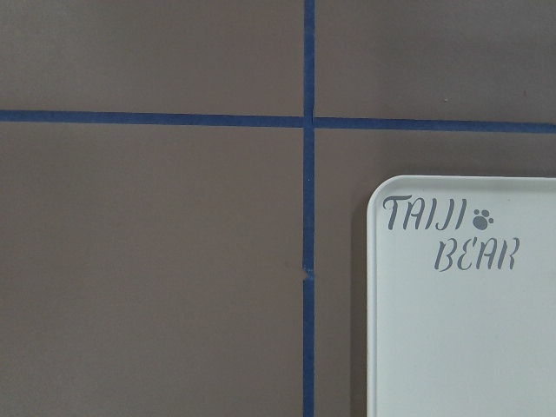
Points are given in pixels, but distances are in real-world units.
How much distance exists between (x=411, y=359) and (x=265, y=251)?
162 millimetres

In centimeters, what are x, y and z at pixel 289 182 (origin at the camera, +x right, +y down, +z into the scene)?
(1.0, -2.5, 36.0)

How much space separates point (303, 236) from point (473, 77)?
0.711ft

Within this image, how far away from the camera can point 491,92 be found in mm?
376

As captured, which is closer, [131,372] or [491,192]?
[131,372]

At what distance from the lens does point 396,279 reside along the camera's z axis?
0.362 m

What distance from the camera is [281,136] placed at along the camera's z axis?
0.361m

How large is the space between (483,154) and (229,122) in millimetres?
235

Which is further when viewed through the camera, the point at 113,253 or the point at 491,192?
the point at 491,192

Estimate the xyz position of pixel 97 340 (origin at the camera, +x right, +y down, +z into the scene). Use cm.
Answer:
(-15.4, 11.0, 34.4)

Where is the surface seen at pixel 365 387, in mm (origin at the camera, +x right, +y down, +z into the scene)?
(77, 156, 358)

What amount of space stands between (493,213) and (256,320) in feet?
0.774

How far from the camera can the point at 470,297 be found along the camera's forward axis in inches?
14.42

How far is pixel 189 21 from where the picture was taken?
35.8cm

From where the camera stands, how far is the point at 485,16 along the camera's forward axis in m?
0.378

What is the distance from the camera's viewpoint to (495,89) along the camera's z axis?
37.7cm

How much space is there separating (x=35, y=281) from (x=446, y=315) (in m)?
0.359

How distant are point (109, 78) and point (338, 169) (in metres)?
0.216

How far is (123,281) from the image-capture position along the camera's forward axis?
0.347m

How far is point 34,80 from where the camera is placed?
34.6cm
